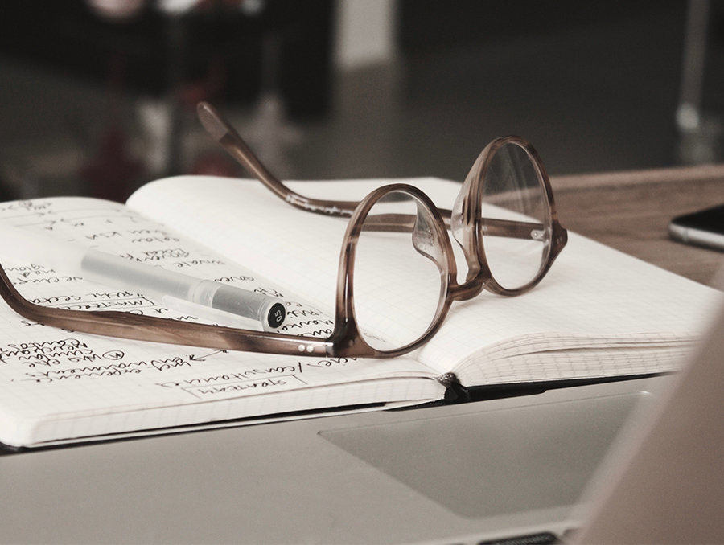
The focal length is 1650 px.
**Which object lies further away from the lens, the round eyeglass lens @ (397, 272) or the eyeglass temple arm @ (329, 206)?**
The eyeglass temple arm

